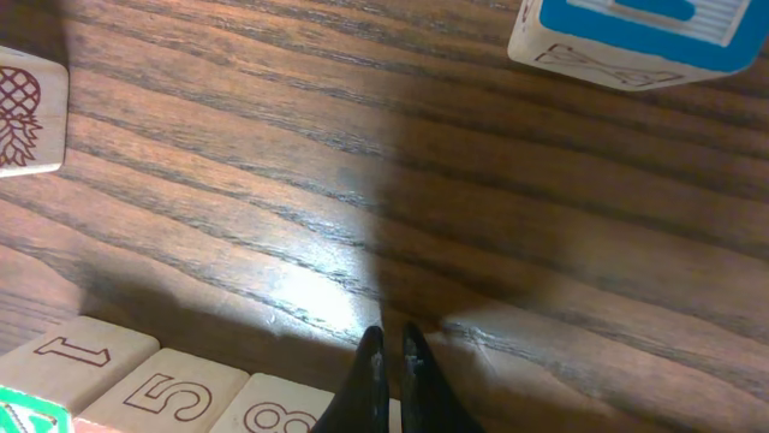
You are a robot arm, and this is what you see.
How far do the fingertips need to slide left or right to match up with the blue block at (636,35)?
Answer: From here, 3.7 cm right.
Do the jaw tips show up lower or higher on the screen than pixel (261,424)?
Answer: In the image, the jaw tips appear higher than pixel (261,424).
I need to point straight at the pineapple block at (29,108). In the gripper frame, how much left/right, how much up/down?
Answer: Shift 8.8 cm left and 5.5 cm up.
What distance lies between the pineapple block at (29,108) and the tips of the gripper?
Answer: Close to 10.7 cm.
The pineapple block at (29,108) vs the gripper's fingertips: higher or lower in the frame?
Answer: In the frame, the pineapple block at (29,108) appears higher than the gripper's fingertips.
